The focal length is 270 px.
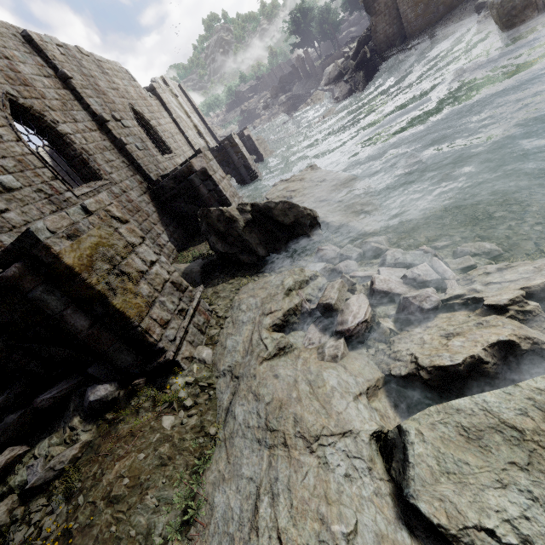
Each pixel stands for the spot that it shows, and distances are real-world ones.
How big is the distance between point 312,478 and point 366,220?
7.16m

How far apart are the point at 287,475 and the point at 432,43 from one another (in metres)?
33.3

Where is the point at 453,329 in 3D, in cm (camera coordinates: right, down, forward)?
(264, 84, 397)

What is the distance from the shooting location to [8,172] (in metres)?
7.05

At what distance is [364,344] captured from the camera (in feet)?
16.6

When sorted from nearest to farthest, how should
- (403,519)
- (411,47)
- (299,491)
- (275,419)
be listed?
(403,519) < (299,491) < (275,419) < (411,47)

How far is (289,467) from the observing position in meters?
3.27

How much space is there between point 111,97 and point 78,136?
5452mm

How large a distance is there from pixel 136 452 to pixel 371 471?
11.2ft

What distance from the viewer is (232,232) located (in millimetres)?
8617

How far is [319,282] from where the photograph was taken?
6.73 m

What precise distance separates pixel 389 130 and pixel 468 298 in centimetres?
1598

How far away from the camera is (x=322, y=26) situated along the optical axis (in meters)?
57.4

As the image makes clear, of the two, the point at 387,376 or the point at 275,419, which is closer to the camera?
the point at 275,419

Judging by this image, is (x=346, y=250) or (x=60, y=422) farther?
(x=346, y=250)

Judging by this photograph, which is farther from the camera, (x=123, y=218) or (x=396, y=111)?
(x=396, y=111)

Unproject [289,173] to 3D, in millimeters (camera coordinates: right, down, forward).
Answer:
(1159, -6923, 19016)

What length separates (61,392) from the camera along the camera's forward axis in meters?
4.95

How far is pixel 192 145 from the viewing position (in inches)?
832

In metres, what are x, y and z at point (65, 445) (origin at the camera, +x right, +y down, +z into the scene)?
(-3.38, 2.82, 4.44)

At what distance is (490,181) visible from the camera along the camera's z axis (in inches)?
311

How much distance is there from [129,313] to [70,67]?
41.6ft

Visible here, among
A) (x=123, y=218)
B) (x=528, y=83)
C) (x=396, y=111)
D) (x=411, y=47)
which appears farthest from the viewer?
(x=411, y=47)
